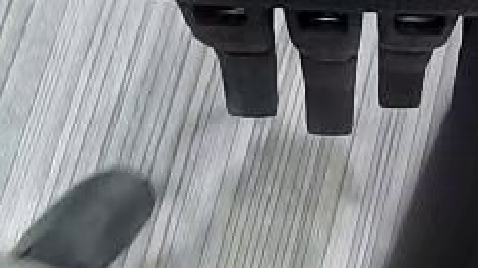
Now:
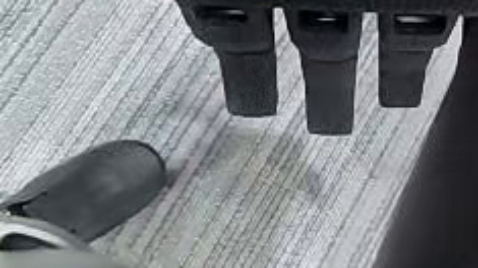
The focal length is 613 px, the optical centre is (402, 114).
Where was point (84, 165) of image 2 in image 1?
[72, 204]
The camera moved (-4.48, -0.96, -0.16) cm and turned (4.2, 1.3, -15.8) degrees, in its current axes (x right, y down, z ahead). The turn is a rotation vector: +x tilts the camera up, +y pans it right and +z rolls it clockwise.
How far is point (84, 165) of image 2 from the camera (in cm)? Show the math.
Match in image 1: (72, 204)
Lens distortion: small
Without the rotation = (72, 204) rotated by (-4.2, -1.3, 15.8) degrees = (33, 154)
Shift in x = 33 - 84 = -51 px
Pixels from centre = 33 - 402 = -369 px
Depth = (focal length * move right - pixels from centre * move ahead) / shift = (613 * (-4.48) - (-369) * (-0.16)) / (-51) = (-2746.24 - 59.04) / (-51) = -2805.28 / (-51) = 55.0 cm
